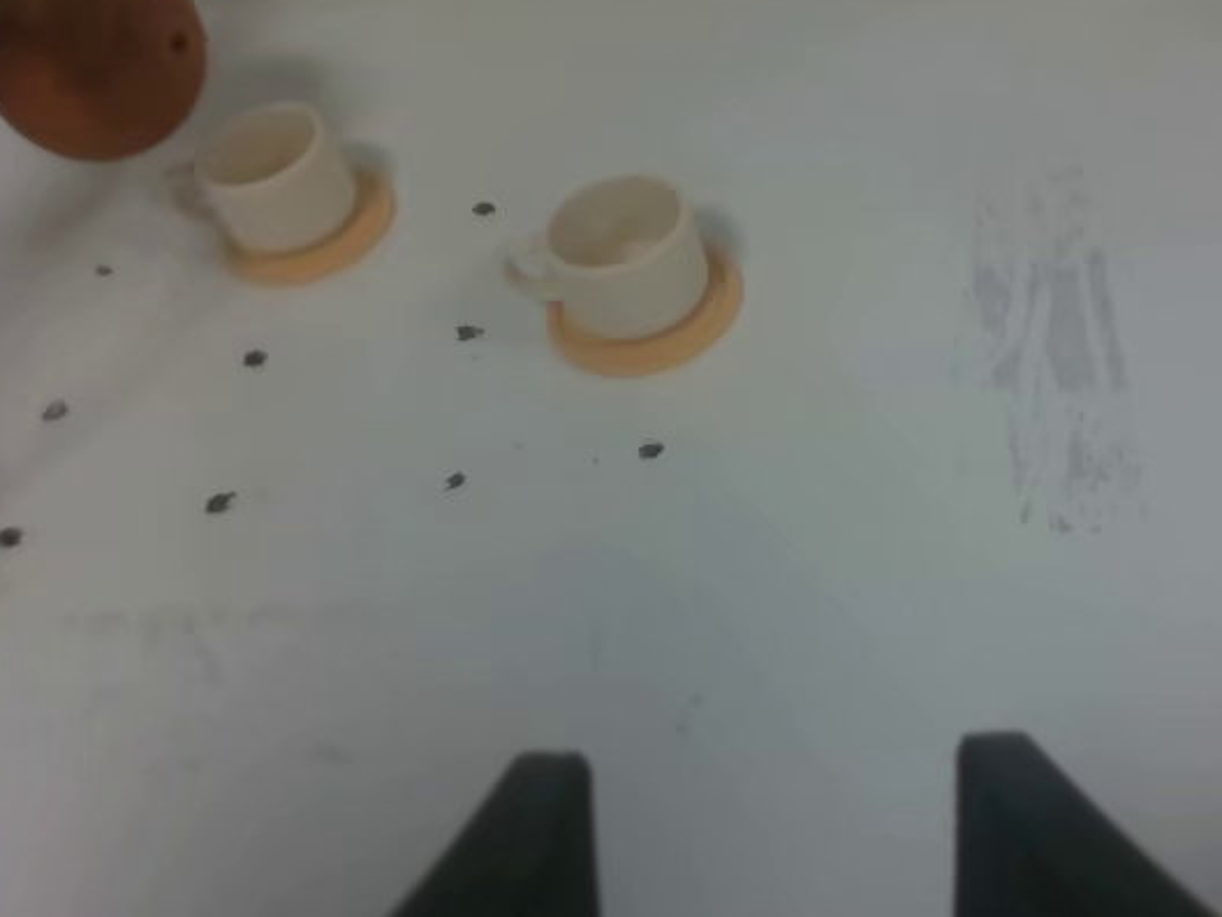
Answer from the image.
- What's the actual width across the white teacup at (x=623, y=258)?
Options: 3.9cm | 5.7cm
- 5.7cm
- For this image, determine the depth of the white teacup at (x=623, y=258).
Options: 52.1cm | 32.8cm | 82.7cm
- 52.1cm
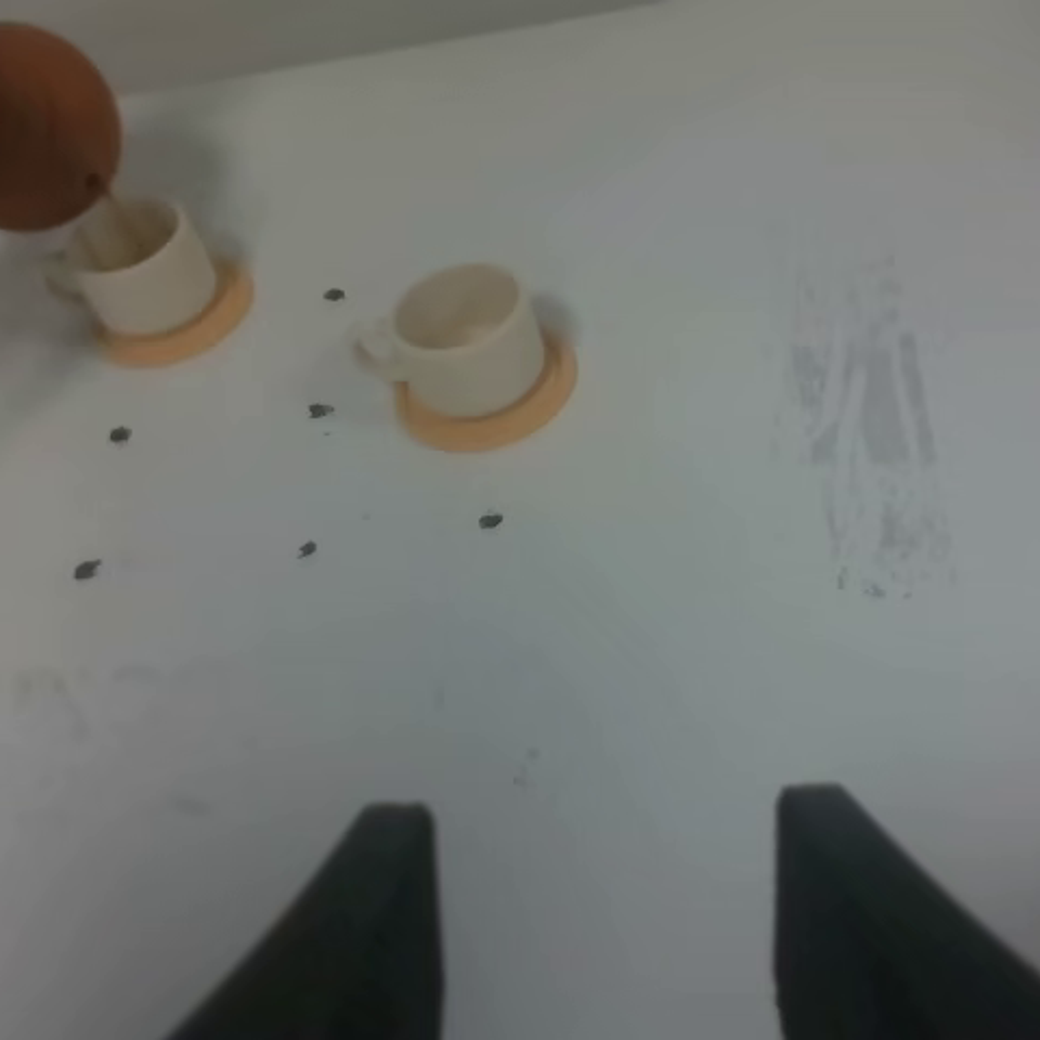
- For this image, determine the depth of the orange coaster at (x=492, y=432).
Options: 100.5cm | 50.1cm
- 50.1cm
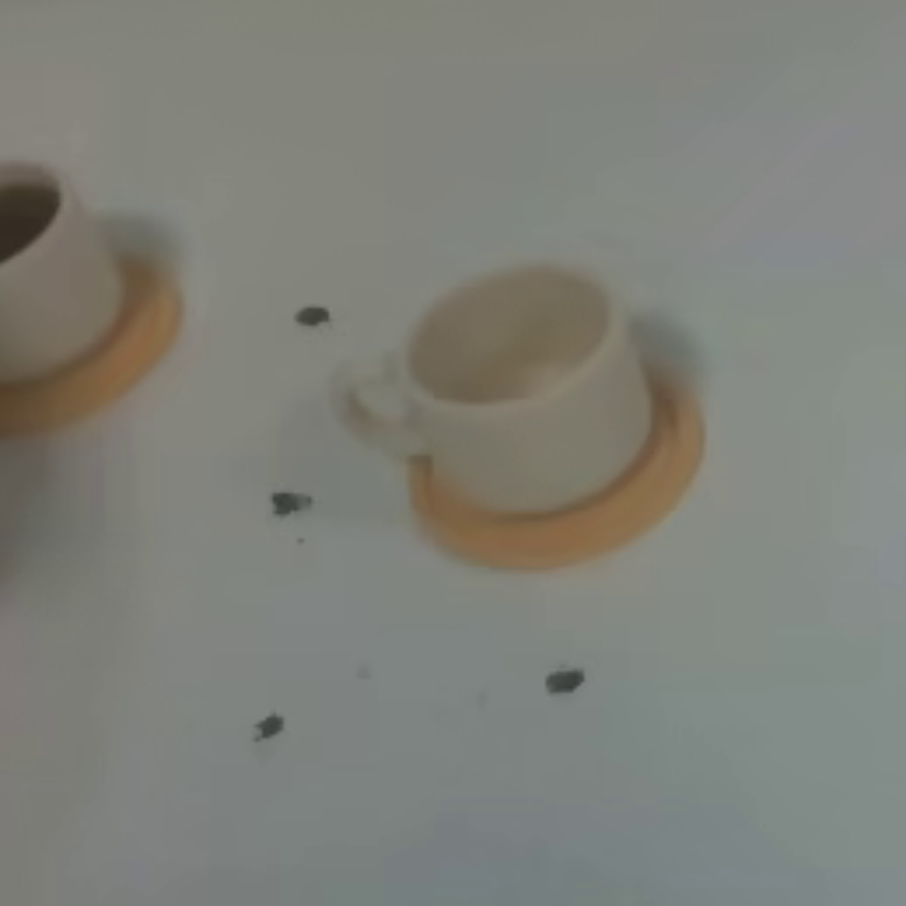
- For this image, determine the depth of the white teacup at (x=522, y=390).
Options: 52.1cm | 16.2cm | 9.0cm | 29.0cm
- 52.1cm
